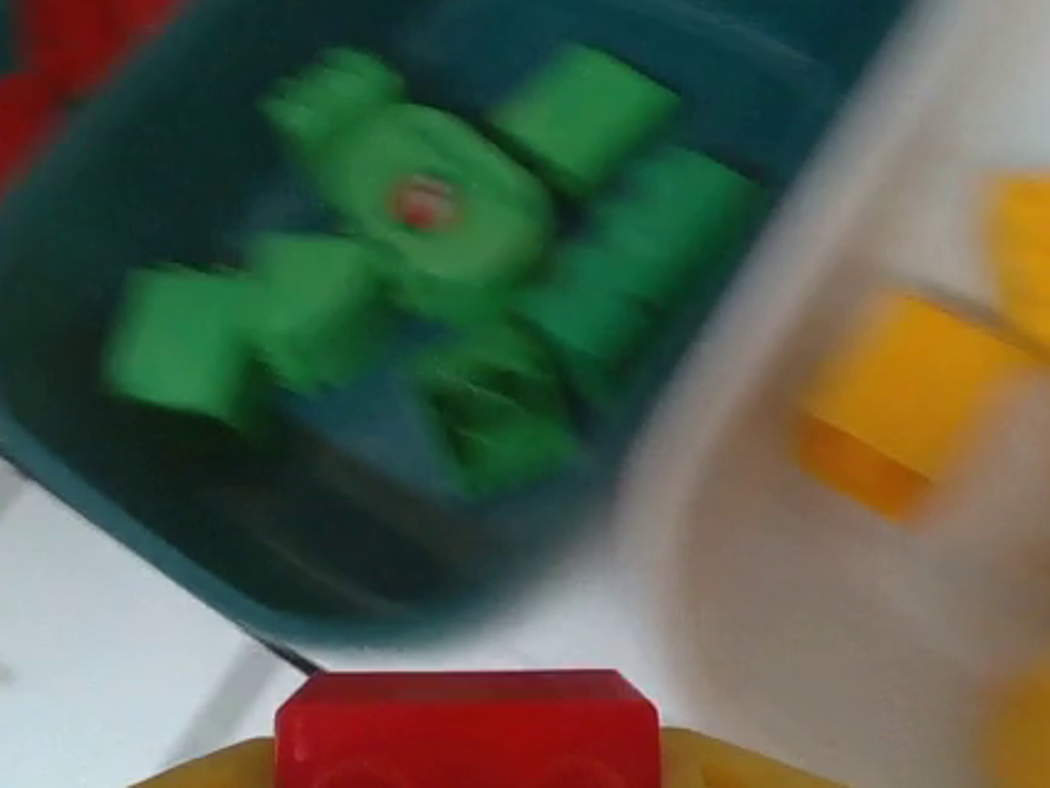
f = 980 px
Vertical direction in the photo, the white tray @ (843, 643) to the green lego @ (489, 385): up.
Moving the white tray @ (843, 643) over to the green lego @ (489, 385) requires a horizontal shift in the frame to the left.
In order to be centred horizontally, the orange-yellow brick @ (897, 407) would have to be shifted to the left.
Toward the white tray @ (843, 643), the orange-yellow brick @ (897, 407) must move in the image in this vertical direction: down.
